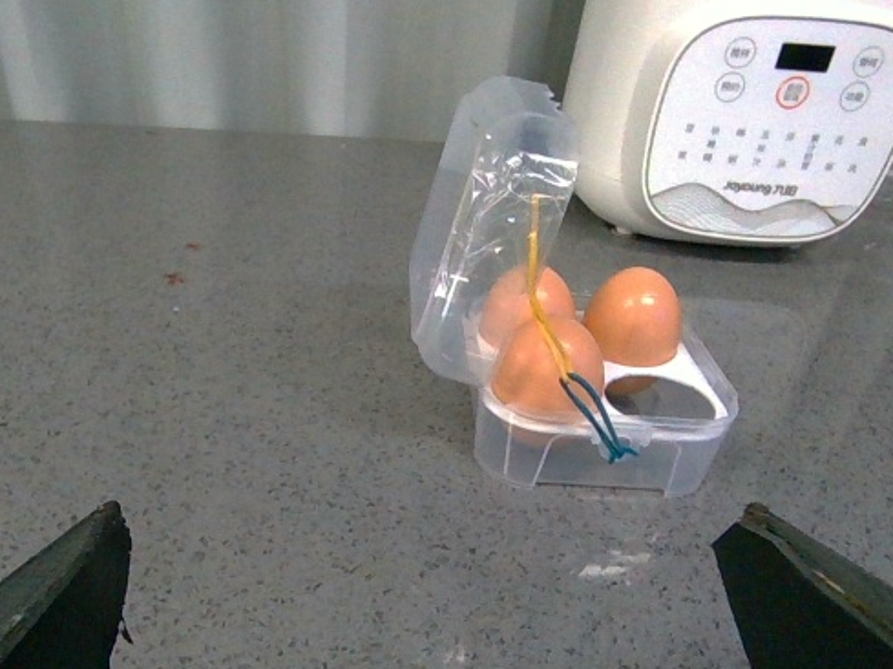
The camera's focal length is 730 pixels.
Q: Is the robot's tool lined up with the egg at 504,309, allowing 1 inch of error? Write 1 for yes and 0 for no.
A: 0
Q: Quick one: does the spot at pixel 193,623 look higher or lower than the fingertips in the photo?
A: lower
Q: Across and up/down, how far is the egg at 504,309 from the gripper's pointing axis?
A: right: 4.4 cm, down: 4.2 cm
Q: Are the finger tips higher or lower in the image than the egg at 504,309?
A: lower
